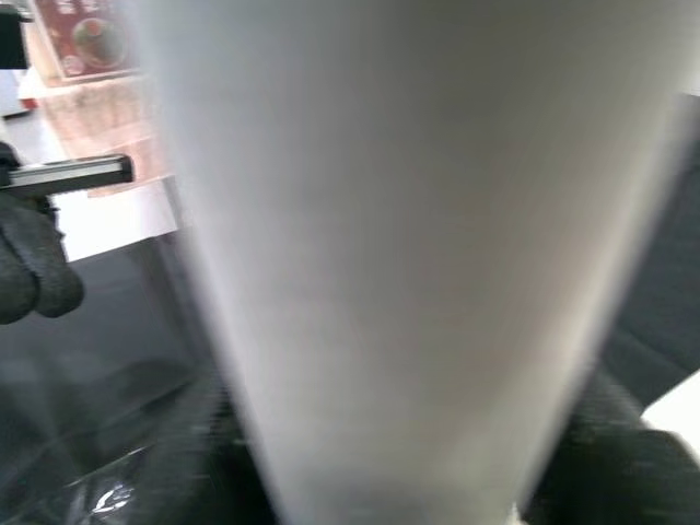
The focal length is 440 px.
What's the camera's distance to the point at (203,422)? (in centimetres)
7 cm.

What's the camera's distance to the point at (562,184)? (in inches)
2 in.

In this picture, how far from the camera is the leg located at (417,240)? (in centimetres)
5 cm.

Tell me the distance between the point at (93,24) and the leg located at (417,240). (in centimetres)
76 cm.

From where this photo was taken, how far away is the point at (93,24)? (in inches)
25 in.

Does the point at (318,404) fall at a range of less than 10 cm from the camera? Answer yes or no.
Yes.

